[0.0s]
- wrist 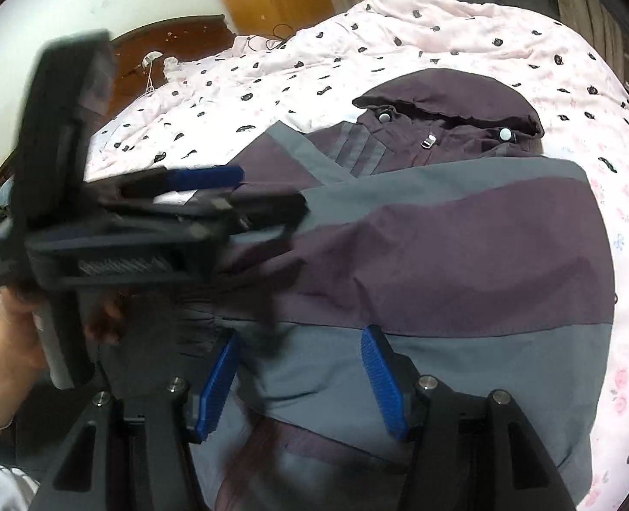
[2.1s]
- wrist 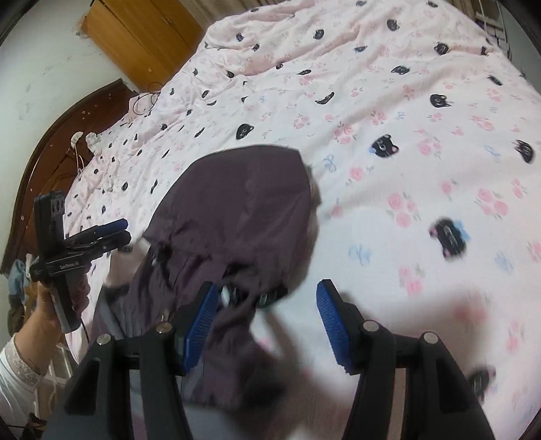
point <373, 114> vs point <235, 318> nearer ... point <235, 318>
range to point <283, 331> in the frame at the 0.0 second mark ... 0.136 m
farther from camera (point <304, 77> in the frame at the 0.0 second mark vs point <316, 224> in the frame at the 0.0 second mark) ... point <304, 77> in the frame at the 0.0 second mark
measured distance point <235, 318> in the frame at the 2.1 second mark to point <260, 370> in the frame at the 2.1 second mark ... 0.044 m
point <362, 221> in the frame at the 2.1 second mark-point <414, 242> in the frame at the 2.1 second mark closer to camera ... point <414, 242> in the frame at the 2.1 second mark
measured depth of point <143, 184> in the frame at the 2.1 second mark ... 0.458 m
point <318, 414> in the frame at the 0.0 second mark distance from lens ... 0.107 m
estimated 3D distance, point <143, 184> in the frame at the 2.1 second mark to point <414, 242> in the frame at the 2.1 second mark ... 0.539 m
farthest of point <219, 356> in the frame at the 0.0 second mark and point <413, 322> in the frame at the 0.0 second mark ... point <413, 322> in the frame at the 0.0 second mark
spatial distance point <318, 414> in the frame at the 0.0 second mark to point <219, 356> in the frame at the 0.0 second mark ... 0.056 m
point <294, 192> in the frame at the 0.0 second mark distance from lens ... 0.134 m
